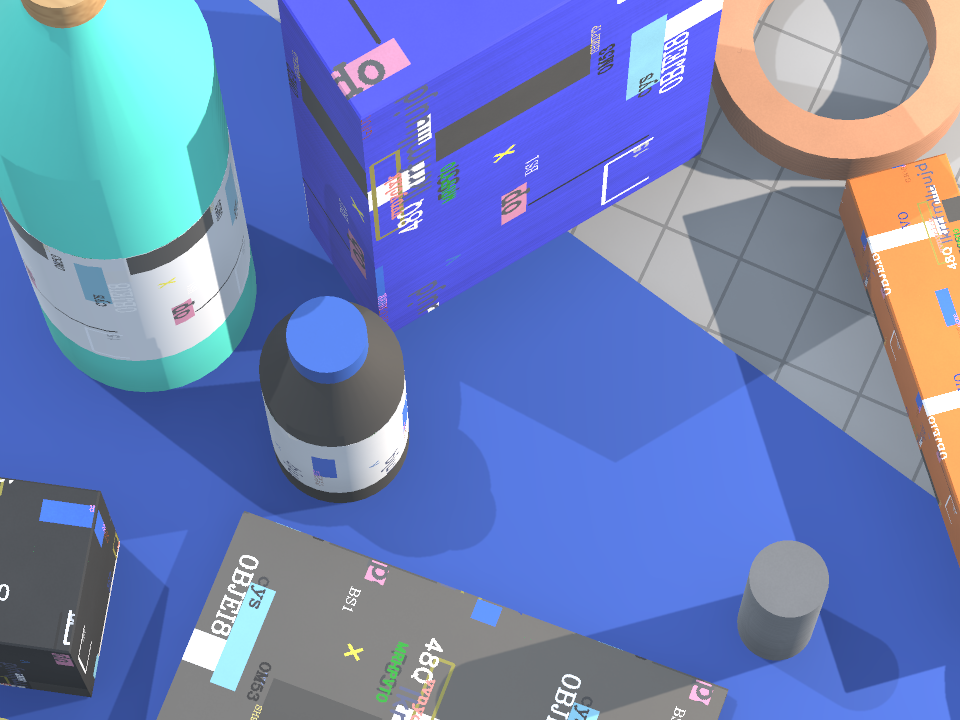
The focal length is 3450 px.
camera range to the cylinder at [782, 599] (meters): 1.30
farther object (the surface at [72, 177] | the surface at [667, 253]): surface at [667, 253]
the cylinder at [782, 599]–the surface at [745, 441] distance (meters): 0.11
